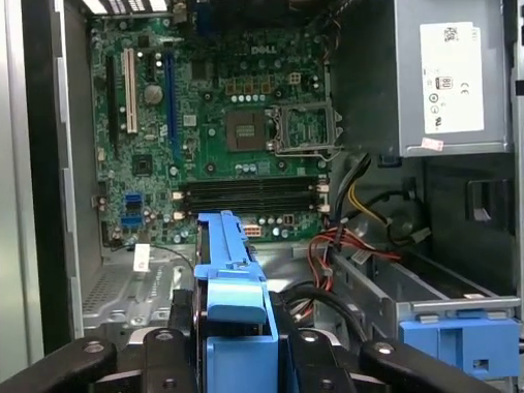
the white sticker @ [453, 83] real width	1.7in.
